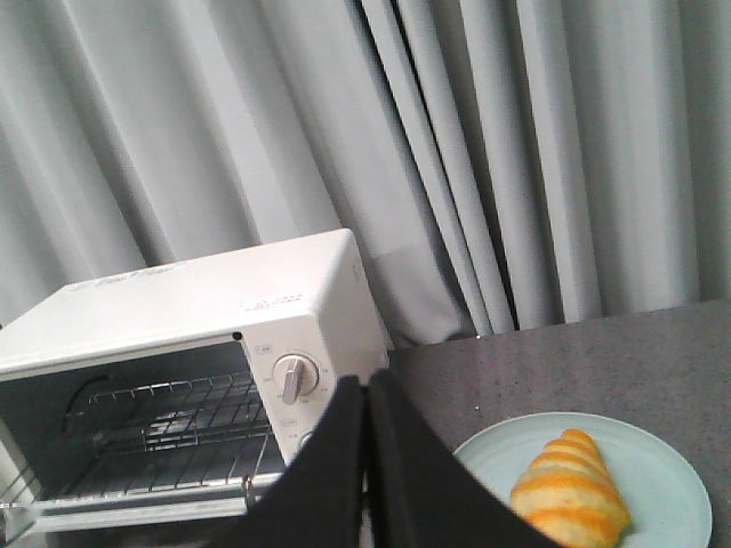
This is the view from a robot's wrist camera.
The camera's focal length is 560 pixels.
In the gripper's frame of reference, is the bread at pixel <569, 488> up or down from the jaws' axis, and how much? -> down: 8.8 inches
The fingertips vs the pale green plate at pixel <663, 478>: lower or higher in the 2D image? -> higher
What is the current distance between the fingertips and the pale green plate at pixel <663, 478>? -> approximately 16.5 inches
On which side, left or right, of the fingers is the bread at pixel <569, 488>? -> right
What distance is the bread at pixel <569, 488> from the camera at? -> approximately 16.0 inches
